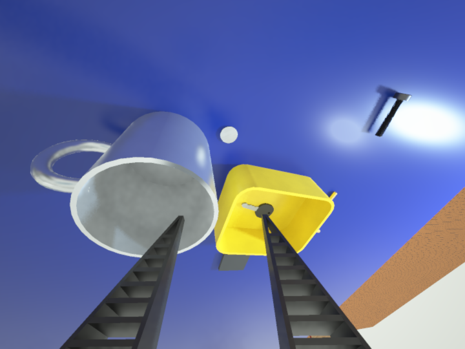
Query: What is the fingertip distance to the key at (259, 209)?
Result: roughly 4.9in
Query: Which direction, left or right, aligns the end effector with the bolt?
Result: The bolt? right.
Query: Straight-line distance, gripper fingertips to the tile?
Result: roughly 8.5in
